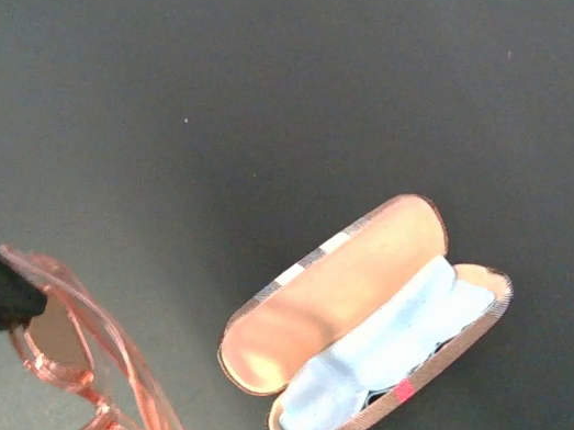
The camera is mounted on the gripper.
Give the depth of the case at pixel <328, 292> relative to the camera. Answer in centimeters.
28.2 centimeters
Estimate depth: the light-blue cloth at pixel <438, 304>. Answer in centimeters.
29.2 centimeters
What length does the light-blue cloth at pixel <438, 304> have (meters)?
0.140 meters
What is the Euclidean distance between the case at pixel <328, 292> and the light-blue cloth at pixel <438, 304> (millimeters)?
70 millimeters
